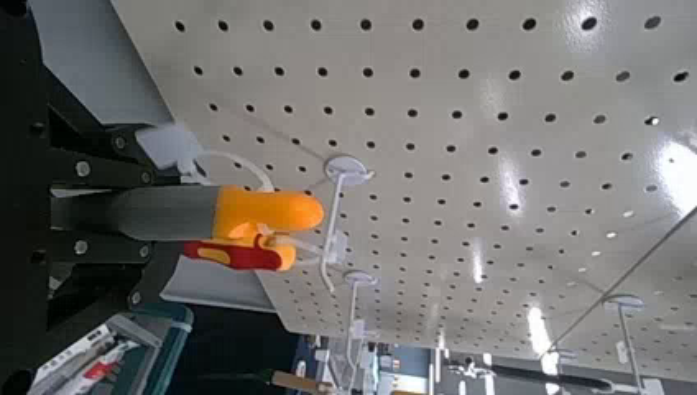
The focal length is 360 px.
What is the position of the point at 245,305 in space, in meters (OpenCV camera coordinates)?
(-0.184, 0.182, 0.624)

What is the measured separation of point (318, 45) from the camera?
0.213 m

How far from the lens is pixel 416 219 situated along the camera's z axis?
323 mm

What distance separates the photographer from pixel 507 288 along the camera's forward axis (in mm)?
391

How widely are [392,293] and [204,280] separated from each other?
316 mm

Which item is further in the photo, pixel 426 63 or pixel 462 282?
pixel 462 282

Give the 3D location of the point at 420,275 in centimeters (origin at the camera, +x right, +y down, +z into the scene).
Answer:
(7.7, 8.2, 39.6)

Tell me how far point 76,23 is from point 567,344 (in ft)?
2.089

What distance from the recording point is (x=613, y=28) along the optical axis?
0.181 metres

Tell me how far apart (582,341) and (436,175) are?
36.9 cm

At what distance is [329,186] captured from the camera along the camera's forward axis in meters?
0.308

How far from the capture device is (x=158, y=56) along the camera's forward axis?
237 millimetres

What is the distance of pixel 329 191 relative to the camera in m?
0.313

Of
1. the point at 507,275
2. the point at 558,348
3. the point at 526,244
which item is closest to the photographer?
the point at 526,244

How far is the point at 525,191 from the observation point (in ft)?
0.907

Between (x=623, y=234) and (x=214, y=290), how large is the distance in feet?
1.832

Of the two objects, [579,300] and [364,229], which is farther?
[579,300]
